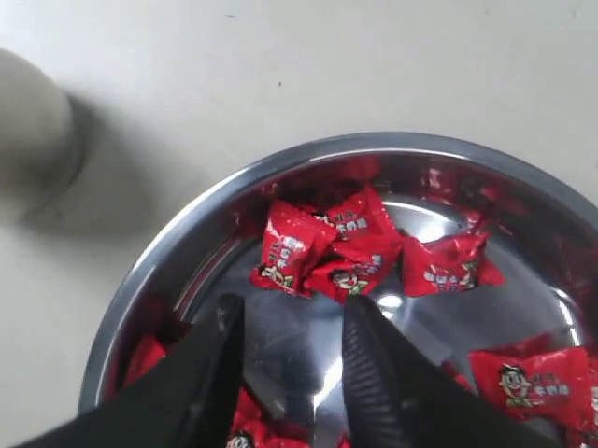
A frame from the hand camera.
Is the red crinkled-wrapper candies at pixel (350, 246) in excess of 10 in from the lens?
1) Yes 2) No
2
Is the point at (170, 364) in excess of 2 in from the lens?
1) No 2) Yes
2
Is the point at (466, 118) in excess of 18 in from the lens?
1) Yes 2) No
2
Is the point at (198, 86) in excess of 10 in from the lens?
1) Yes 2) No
2
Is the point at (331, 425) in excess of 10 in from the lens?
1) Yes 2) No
2
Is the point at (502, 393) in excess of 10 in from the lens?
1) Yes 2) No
2
